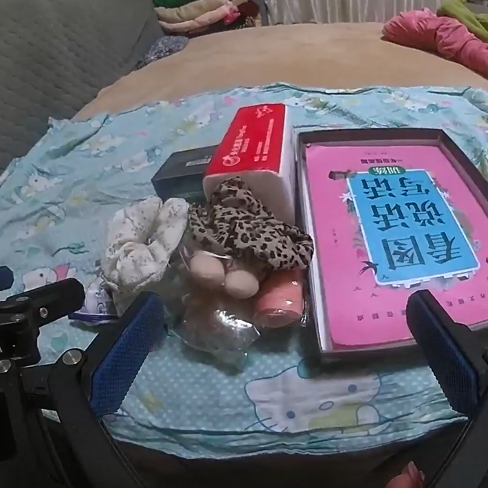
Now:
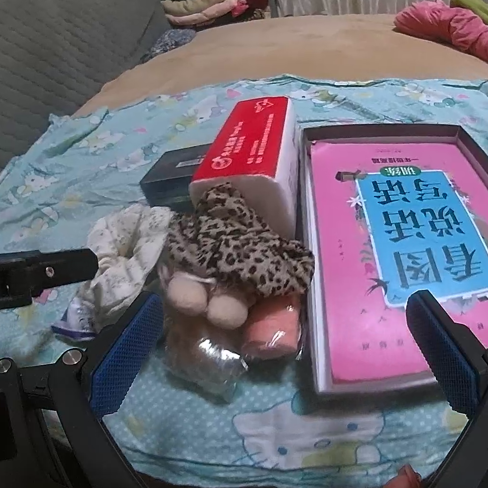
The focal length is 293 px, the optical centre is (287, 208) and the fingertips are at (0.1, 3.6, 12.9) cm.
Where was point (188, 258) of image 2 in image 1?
[208, 238]
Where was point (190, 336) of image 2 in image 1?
[208, 308]
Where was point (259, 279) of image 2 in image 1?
[270, 254]
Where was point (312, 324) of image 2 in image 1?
[313, 298]
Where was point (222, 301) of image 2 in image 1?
[238, 275]
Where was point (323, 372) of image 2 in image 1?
[324, 341]
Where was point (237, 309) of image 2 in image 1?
[250, 280]
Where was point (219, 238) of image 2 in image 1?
[233, 222]
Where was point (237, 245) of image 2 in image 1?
[249, 227]
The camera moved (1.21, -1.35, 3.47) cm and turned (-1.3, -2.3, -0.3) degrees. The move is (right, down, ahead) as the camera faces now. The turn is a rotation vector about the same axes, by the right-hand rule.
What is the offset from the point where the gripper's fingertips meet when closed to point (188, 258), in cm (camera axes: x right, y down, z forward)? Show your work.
Match in image 1: (208, 238)
Lens distortion: too large to triangulate
Depth ≈ 16.2 cm
Right of the camera ≈ -5.7 cm
Down from the camera ≈ 2.9 cm
Offset = (right, down, depth) - fingertips = (-5.7, 2.9, 16.2) - (0.1, 3.6, 12.9) = (-5.8, -0.7, 3.3) cm
Between the fingers? no
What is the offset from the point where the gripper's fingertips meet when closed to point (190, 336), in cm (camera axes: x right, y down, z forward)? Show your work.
Match in image 1: (208, 308)
Lens distortion: too large to triangulate
Depth ≈ 16.2 cm
Right of the camera ≈ -6.0 cm
Down from the camera ≈ 7.9 cm
Offset = (right, down, depth) - fingertips = (-6.0, 7.9, 16.2) - (0.1, 3.6, 12.9) = (-6.1, 4.3, 3.3) cm
Between the fingers? no
